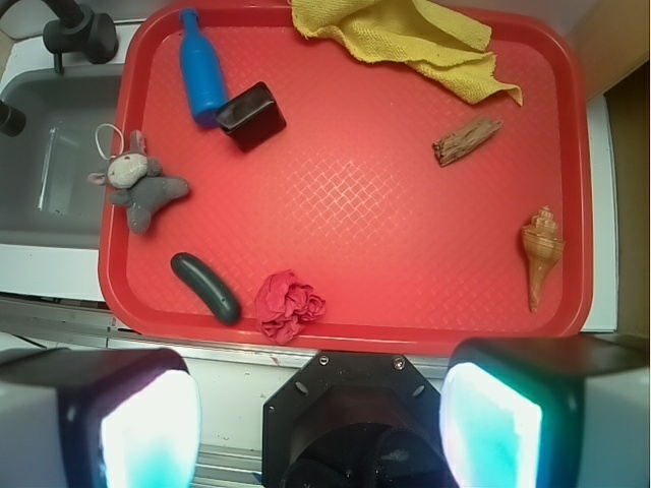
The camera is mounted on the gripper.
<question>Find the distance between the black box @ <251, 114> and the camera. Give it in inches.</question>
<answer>9.9 in</answer>
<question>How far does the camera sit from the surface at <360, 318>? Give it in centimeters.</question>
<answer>28.0 cm</answer>
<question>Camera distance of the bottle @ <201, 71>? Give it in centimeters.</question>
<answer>27.3 cm</answer>
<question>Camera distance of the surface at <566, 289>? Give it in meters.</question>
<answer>0.275 m</answer>
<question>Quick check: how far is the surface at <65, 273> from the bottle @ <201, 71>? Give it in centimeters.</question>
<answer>21.8 cm</answer>
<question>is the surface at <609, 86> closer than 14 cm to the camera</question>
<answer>No</answer>
